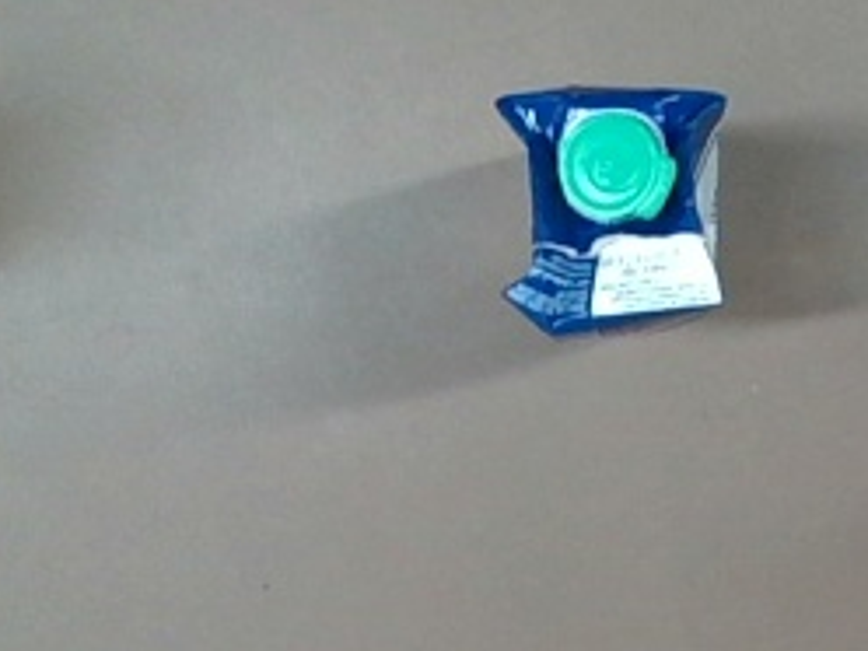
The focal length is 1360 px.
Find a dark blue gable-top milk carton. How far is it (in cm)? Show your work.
Pixel: (617, 155)
Endpoints: (612, 89), (612, 327)
Size in the image = 327 - 89 = 238 px
Real size ≈ 6.9 cm
Depth = focal length × real size / size in the image = 1360 × 6.9 / 238 = 39.4 cm
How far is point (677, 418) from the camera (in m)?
0.605
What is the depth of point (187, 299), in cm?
59.9
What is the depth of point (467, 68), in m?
0.580
